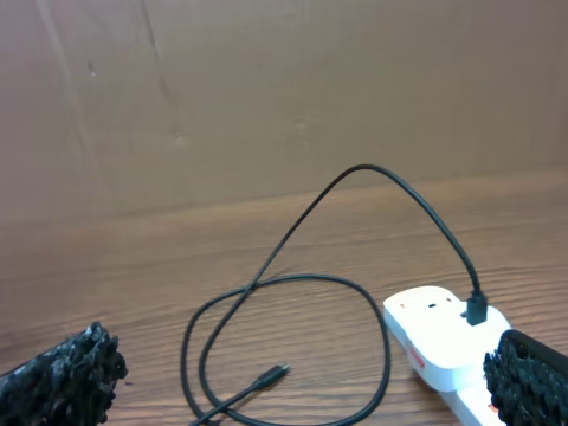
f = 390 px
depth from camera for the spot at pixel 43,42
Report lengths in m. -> about 0.562 m
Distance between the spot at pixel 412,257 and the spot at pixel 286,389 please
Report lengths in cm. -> about 21.8 cm
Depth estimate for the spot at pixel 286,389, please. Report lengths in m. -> about 0.301 m
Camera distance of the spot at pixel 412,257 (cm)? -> about 43.7 cm
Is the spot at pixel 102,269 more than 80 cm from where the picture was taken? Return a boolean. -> false
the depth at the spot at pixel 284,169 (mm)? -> about 631 mm
